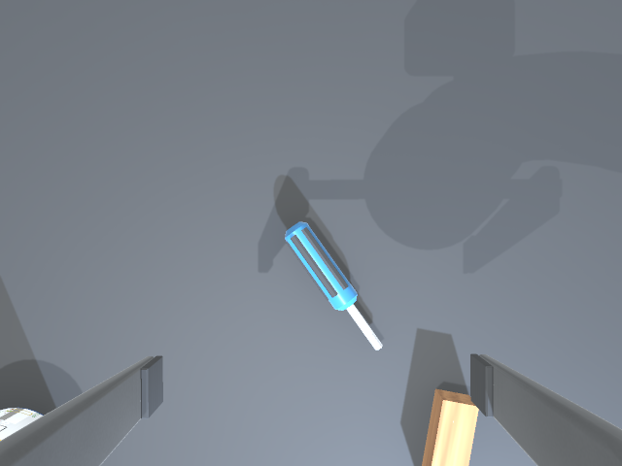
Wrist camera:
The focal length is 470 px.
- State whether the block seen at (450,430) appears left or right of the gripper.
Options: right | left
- right
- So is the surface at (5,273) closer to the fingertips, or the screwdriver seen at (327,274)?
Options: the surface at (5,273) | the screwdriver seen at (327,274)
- the screwdriver seen at (327,274)
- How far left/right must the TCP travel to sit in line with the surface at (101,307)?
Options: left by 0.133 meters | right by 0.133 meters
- left by 0.133 meters
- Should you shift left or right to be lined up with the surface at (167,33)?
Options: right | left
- left
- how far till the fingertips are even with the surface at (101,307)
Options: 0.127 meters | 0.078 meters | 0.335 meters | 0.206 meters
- 0.127 meters
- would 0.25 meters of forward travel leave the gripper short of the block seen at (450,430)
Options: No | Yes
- No
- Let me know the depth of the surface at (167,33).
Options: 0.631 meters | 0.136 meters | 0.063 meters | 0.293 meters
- 0.293 meters
